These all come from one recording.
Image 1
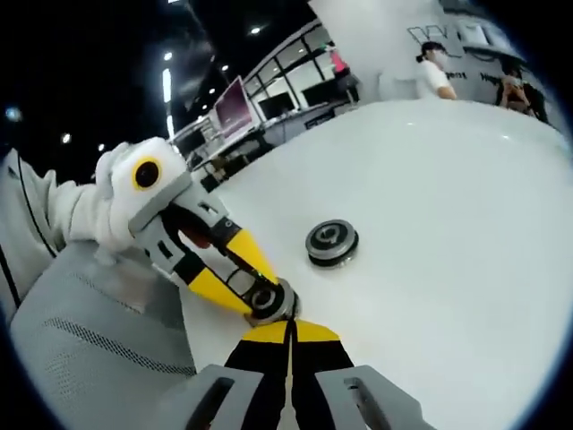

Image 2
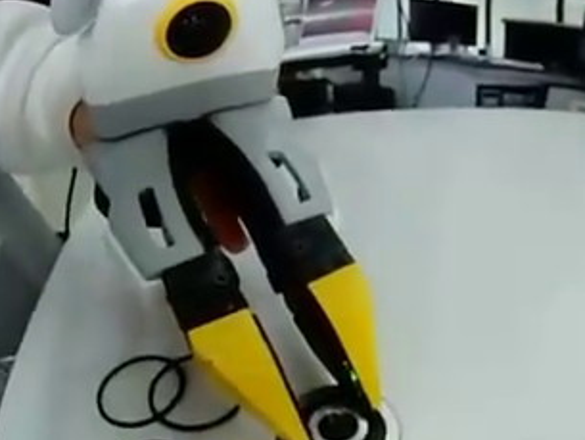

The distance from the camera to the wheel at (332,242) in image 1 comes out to 6 inches.
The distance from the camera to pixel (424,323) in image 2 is 7 inches.
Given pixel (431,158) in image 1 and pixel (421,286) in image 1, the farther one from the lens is pixel (431,158) in image 1.
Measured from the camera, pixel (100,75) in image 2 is 4 inches away.
